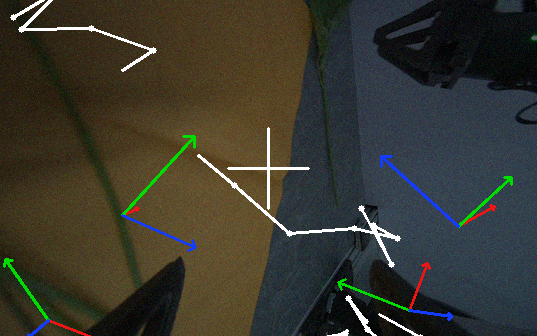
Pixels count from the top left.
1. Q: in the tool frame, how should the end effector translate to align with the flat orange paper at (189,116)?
8.1 cm left / 4.3 cm up
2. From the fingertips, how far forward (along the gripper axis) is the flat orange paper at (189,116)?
13.1 cm
